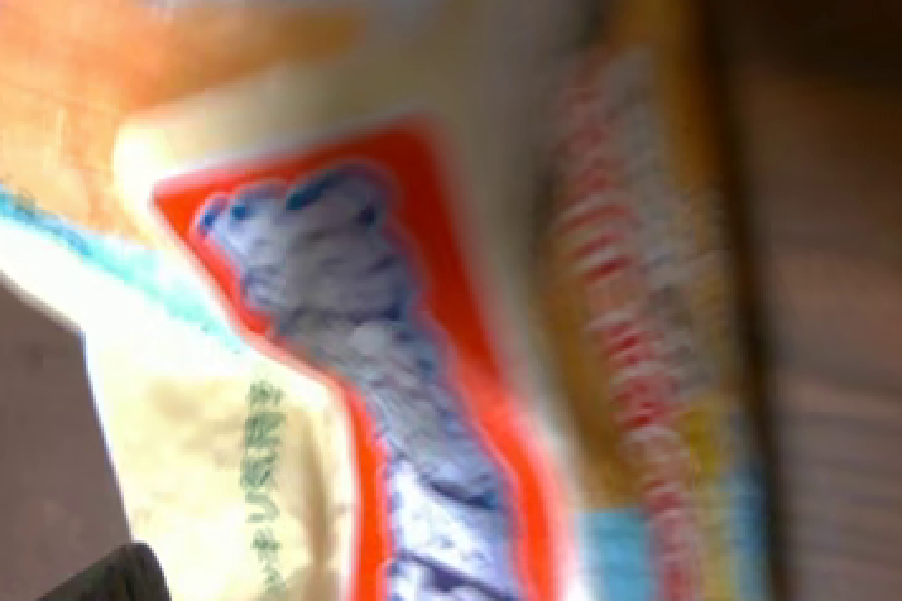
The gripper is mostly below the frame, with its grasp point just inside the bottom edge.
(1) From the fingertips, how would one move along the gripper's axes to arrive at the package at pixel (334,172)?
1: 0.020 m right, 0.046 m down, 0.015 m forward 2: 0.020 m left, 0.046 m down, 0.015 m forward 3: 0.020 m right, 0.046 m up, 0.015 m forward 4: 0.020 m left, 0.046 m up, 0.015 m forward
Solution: 4
